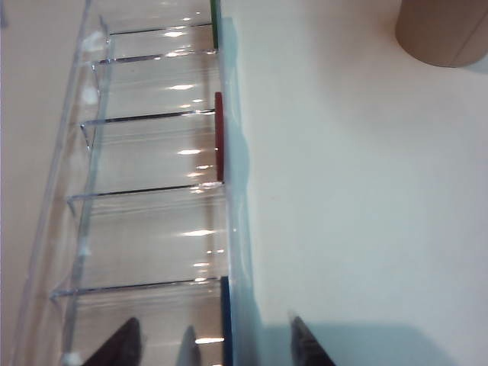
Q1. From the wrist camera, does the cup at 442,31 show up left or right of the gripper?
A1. Right.

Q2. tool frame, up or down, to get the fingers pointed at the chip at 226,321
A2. Down.

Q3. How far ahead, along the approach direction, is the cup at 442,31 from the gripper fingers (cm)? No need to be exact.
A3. 13 cm.

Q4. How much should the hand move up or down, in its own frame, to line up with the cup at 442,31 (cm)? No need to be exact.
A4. Up by 5 cm.

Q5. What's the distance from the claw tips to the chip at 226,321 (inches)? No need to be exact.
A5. 2 in.

